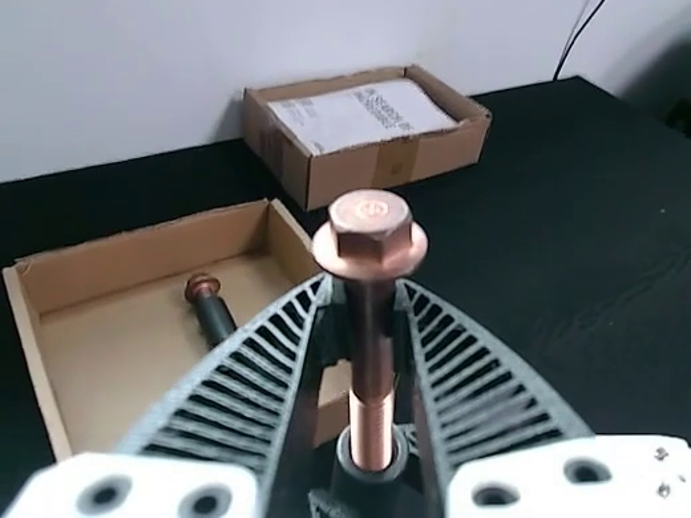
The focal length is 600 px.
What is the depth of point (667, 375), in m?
0.390
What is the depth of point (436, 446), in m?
0.080
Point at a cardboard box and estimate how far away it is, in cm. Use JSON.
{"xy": [314, 179], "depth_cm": 41.5}
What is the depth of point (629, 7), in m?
0.695
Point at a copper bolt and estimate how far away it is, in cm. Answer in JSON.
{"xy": [370, 245], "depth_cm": 10.0}
